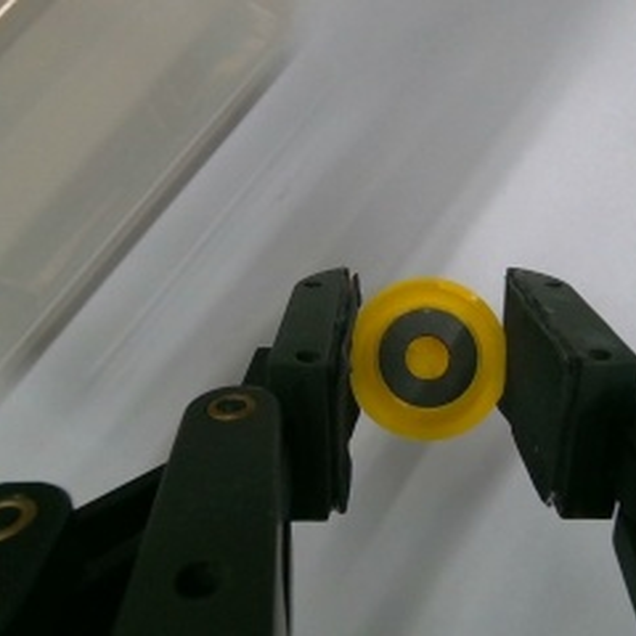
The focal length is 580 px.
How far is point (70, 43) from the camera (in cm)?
15.7
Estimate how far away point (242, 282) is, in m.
0.143
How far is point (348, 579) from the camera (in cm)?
12.8
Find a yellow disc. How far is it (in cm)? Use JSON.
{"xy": [422, 295], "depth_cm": 9.6}
